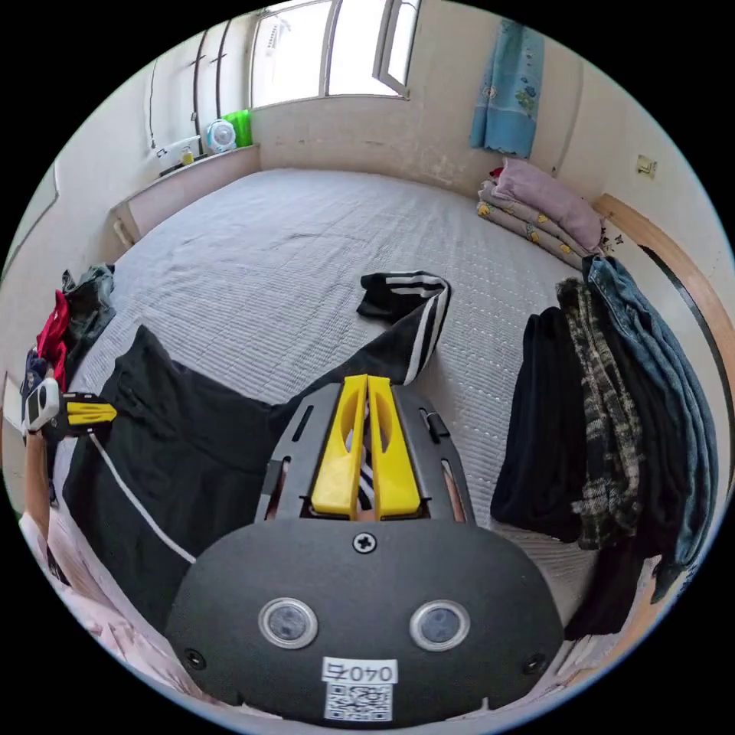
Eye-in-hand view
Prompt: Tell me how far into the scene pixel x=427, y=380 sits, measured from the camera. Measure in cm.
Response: 30.3 cm

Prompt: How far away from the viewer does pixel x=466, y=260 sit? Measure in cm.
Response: 49.5 cm

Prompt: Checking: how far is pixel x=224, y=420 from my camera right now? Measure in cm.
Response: 23.5 cm

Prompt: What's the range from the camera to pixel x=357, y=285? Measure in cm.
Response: 39.6 cm

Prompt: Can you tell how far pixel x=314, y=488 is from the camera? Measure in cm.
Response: 6.4 cm

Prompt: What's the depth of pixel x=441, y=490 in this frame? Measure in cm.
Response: 6.2 cm

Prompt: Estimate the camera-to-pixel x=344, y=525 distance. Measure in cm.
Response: 4.8 cm

